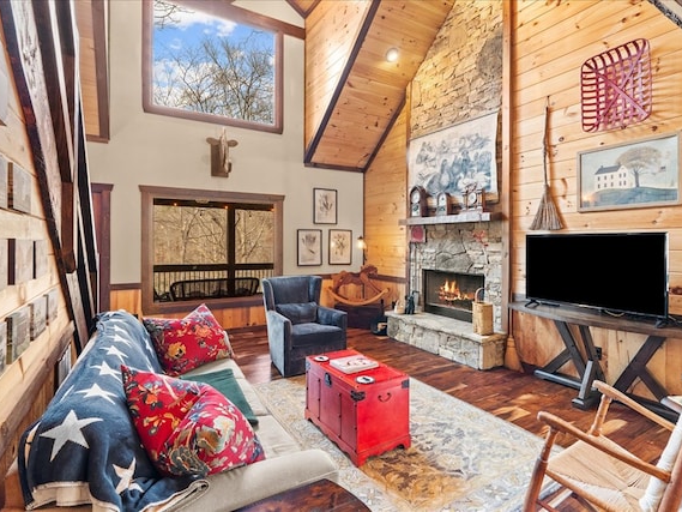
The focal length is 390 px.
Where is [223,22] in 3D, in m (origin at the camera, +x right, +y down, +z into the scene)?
(-1.69, -3.36, 5.55)

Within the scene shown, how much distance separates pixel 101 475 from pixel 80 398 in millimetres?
267

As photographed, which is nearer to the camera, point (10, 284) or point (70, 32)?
point (10, 284)

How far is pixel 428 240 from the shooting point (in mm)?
5338

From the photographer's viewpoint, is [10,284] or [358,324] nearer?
[10,284]

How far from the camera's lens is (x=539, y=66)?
3.82 meters

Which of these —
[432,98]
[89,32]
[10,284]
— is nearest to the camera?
[10,284]

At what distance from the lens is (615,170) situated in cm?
323

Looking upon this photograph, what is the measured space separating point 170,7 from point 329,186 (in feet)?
10.8

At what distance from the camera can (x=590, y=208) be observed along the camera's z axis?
3.39 metres

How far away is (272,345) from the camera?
408 cm

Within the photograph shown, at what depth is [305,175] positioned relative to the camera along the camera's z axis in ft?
20.5

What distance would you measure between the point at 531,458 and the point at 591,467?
2.67 ft

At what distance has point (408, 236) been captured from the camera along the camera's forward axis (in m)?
5.63

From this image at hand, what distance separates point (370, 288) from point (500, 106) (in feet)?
10.8

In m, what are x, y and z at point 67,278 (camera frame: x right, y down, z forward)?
(-1.50, 0.12, 2.12)

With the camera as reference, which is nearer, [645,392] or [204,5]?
[645,392]

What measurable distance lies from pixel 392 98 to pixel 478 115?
69.4 inches

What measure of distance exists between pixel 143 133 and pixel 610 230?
17.6 feet

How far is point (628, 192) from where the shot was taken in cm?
314

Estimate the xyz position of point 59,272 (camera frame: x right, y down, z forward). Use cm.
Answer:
(-152, 9, 208)

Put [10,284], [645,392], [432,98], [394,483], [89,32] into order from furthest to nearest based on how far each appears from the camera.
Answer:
[432,98], [89,32], [645,392], [394,483], [10,284]

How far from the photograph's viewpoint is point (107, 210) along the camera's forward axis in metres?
4.85
